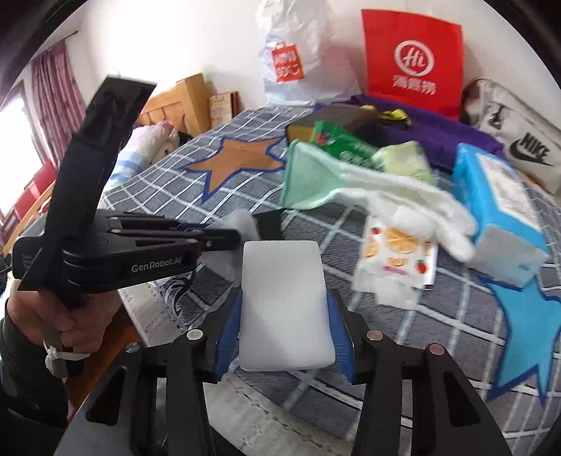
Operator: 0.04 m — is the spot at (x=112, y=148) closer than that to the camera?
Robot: Nope
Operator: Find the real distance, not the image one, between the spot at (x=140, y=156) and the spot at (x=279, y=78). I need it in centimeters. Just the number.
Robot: 76.9
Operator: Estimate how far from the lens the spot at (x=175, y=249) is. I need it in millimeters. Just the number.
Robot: 109
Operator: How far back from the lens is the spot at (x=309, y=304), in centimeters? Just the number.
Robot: 10.9
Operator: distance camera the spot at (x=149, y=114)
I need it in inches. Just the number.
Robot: 42.0
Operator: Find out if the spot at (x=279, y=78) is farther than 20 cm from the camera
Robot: Yep
